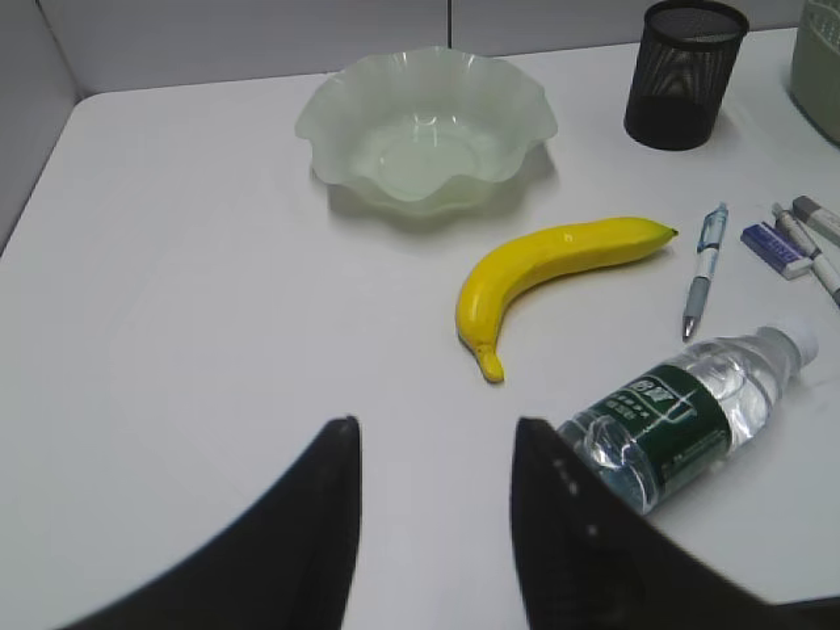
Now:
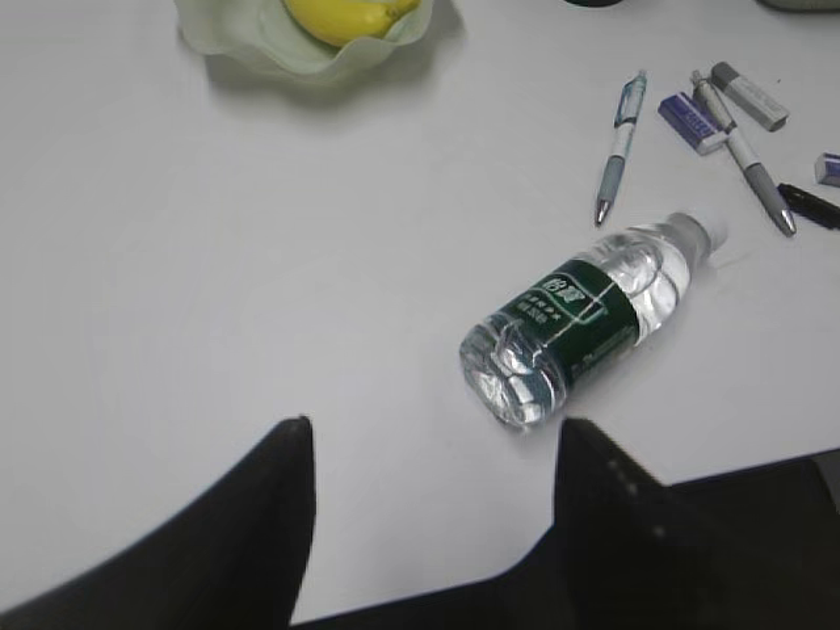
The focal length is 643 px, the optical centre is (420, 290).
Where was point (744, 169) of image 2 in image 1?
[833, 293]
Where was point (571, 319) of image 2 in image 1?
[659, 417]
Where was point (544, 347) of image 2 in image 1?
[632, 441]
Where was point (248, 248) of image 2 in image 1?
[352, 348]
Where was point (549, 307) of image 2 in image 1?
[637, 405]
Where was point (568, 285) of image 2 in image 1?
[656, 386]
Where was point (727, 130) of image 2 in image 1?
[812, 256]
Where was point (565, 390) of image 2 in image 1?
[655, 489]
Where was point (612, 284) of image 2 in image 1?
[700, 386]
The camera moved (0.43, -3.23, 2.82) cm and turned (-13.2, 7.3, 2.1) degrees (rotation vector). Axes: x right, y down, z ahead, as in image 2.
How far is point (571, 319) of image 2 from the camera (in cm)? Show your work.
In image 1: (659, 417)
Lens distortion: small
With the camera's turn undone = (659, 417) rotated by (13.2, -7.3, -2.1) degrees = (568, 258)
Disparity in y = 258 - 319 = -61 px
Pixels from centre = 258 - 290 = -32 px
Depth = (focal length · move down - pixels from centre · move ahead) / disparity = (643 · (-3.23) - (-32) · 2.82) / (-61) = (-2076.89 - (-90.24)) / (-61) = -1986.65 / (-61) = 32.6 cm
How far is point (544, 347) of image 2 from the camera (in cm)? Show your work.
In image 1: (632, 441)
Lens distortion: small
With the camera's turn undone = (632, 441) rotated by (13.2, -7.3, -2.1) degrees = (542, 282)
Disparity in y = 282 - 347 = -65 px
Pixels from centre = 282 - 290 = -8 px
Depth = (focal length · move down - pixels from centre · move ahead) / disparity = (643 · (-3.23) - (-8) · 2.82) / (-65) = (-2076.89 - (-22.56)) / (-65) = -2054.33 / (-65) = 31.6 cm
